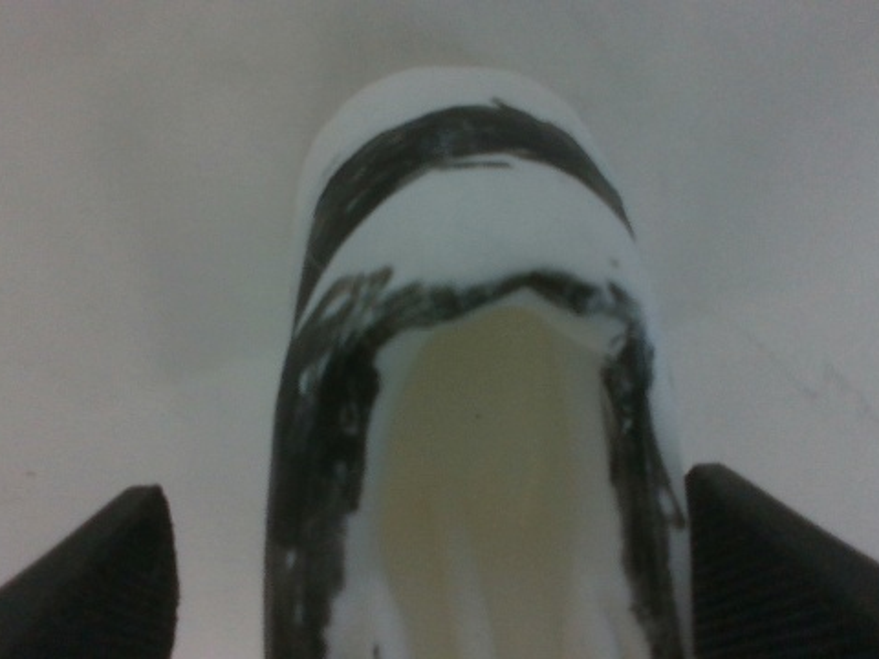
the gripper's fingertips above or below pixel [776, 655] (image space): above
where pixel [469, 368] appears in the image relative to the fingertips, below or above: above
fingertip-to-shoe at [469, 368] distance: 1.6 inches
